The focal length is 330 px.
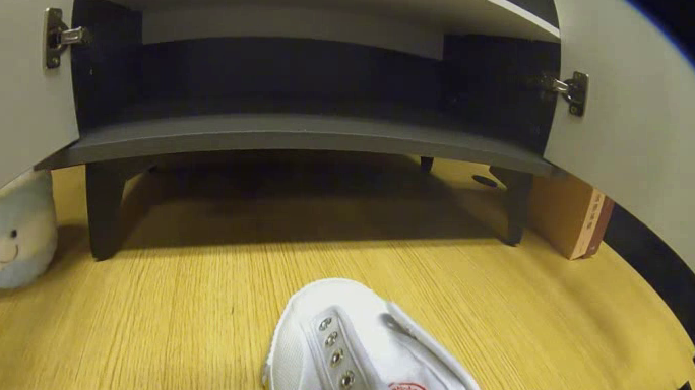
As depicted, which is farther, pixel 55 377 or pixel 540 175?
pixel 540 175

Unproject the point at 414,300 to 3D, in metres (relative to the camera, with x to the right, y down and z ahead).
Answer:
(0.058, 0.095, 0.253)

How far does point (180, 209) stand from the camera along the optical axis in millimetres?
338

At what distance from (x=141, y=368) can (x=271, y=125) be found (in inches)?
8.84

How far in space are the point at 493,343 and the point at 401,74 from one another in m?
0.503

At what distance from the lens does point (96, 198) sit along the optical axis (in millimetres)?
225

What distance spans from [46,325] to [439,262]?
14.29 inches

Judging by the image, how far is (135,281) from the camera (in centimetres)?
22.0

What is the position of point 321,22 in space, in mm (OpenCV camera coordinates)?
(-20, -328, 469)

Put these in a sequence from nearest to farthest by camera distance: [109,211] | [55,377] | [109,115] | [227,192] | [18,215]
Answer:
1. [55,377]
2. [18,215]
3. [109,211]
4. [109,115]
5. [227,192]

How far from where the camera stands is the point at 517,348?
8.43 inches

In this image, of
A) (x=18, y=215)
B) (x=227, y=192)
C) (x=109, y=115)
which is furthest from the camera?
(x=227, y=192)

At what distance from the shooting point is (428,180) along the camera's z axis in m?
0.533

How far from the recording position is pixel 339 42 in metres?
0.495

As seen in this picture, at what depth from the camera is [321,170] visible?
500mm

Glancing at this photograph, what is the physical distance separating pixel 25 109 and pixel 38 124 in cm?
1.9

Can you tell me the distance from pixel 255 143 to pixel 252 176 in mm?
225

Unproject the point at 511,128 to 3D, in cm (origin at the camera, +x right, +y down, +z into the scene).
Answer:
(24.3, -12.2, 42.8)

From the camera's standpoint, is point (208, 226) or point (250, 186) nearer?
point (208, 226)

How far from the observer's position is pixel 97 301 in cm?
18.9

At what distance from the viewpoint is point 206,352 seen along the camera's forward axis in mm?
171

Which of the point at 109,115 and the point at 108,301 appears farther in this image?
the point at 109,115

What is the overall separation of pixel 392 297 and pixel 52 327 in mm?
281
